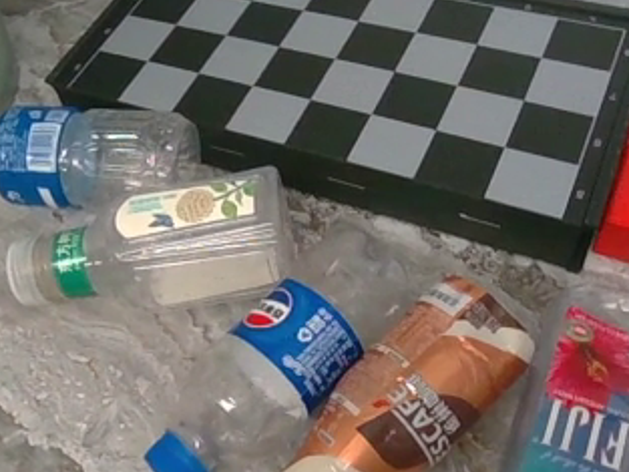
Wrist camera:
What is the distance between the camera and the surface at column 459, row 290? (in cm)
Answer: 38 centimeters
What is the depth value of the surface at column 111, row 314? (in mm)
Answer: 451 millimeters
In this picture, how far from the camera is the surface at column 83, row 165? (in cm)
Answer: 46 centimeters
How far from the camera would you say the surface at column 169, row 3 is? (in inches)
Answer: 22 inches
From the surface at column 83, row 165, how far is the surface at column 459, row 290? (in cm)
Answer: 23 centimeters
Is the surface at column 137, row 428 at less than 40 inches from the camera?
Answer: yes
